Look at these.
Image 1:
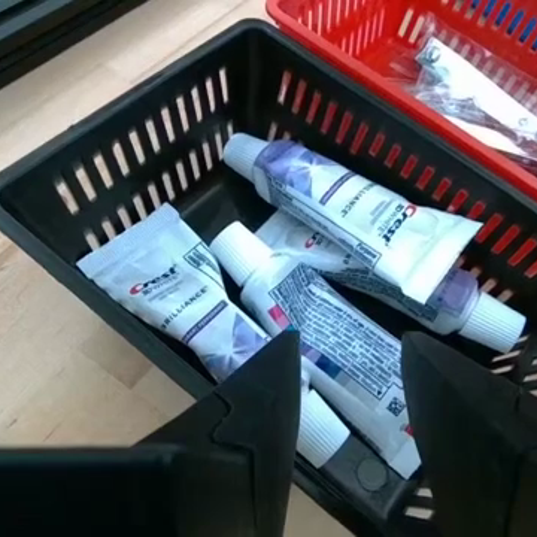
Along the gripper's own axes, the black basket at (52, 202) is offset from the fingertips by 3.3 inches to the left, 1.1 inches up and 1.5 inches forward.
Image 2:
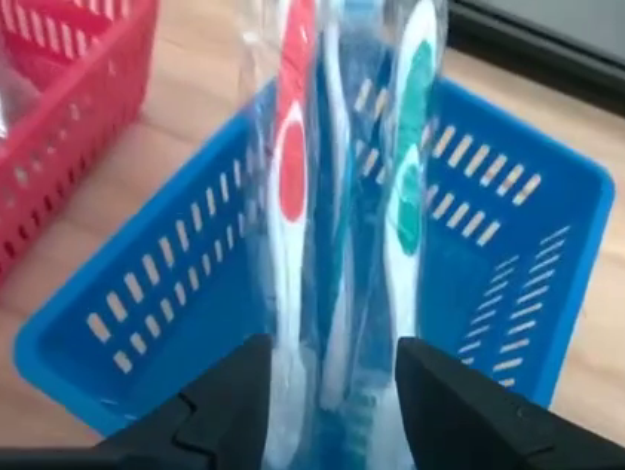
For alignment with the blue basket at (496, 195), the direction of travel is right.
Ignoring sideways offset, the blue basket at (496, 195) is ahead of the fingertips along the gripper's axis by 3.4 inches.
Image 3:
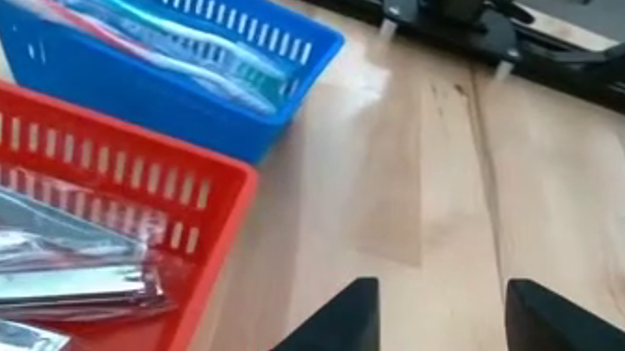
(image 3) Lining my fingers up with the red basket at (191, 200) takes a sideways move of 3.7 inches to the left.
